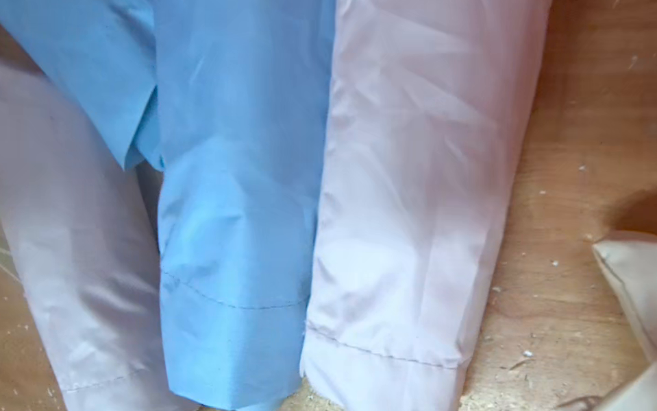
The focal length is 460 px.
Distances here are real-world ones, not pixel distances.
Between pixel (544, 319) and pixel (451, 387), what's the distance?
0.045 m or so.
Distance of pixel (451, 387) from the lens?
I'd estimate 0.160 m.
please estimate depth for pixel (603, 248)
The camera is 0.136 m from pixel (603, 248).
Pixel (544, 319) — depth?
0.164 m, roughly.
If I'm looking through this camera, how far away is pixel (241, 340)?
About 0.185 m.
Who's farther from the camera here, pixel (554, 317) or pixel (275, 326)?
Pixel (275, 326).
